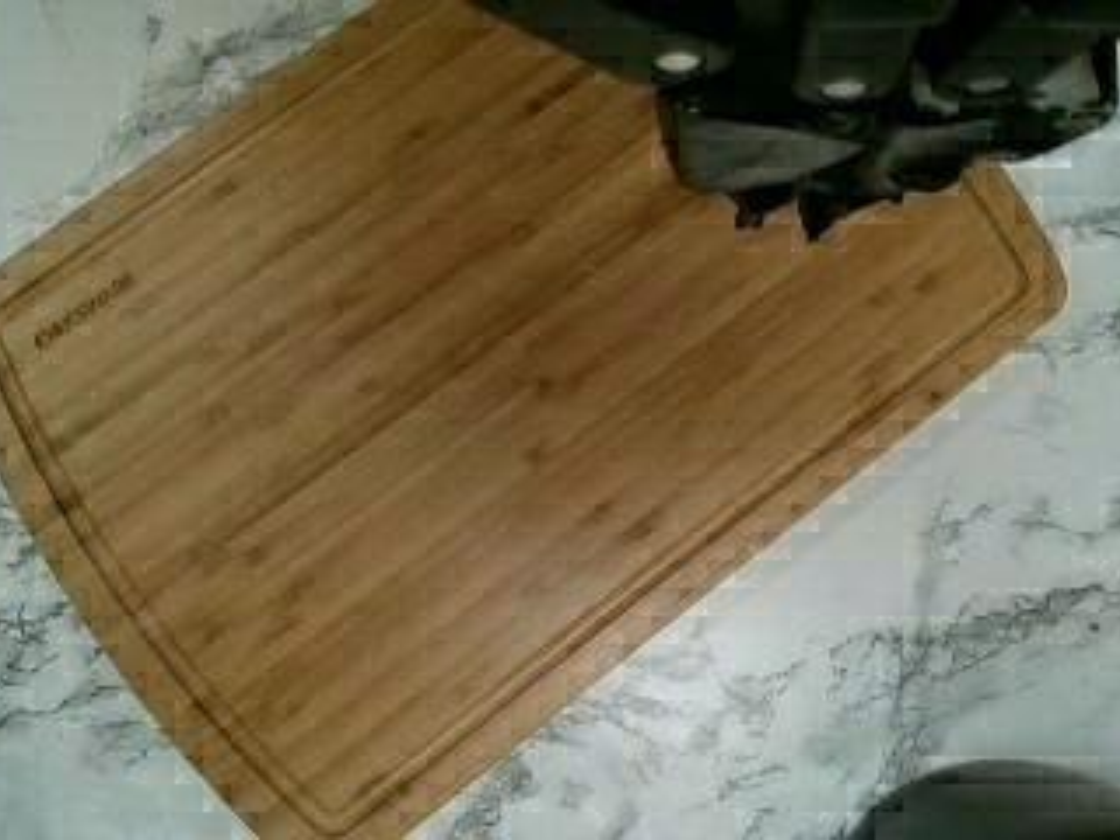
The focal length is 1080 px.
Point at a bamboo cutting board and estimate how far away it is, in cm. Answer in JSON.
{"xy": [453, 404], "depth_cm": 45.1}
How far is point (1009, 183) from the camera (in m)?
0.465
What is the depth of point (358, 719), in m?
0.432
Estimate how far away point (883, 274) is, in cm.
46.0
